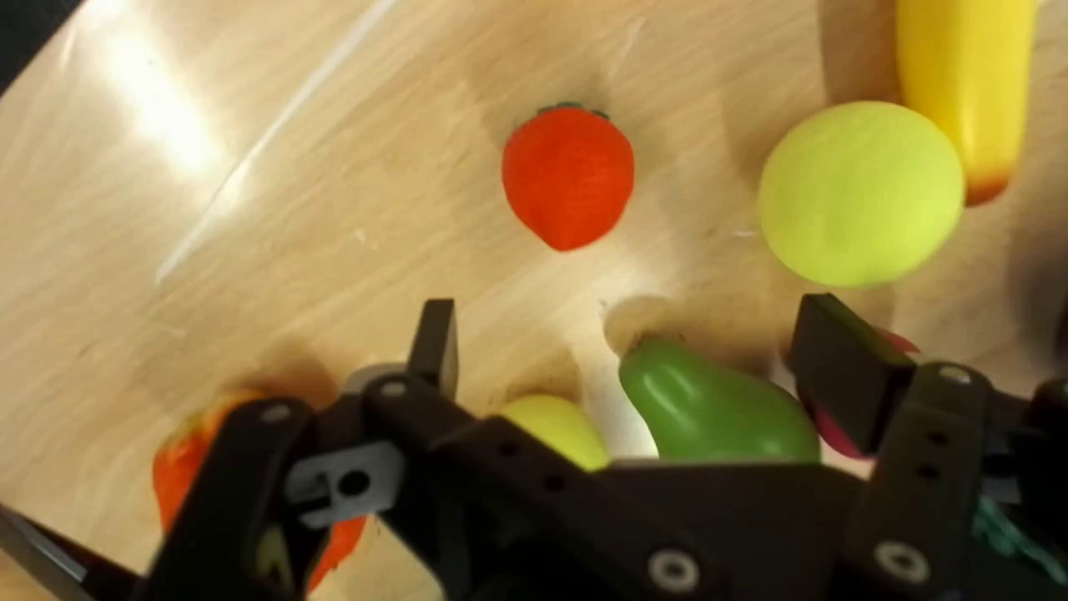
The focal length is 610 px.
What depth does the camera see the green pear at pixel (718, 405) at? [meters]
0.240 meters

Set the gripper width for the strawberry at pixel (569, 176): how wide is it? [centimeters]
4.2 centimeters

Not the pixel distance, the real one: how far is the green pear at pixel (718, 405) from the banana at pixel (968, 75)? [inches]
5.3 inches

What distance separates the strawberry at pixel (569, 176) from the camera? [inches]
7.3 inches

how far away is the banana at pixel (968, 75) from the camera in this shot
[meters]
0.186 meters

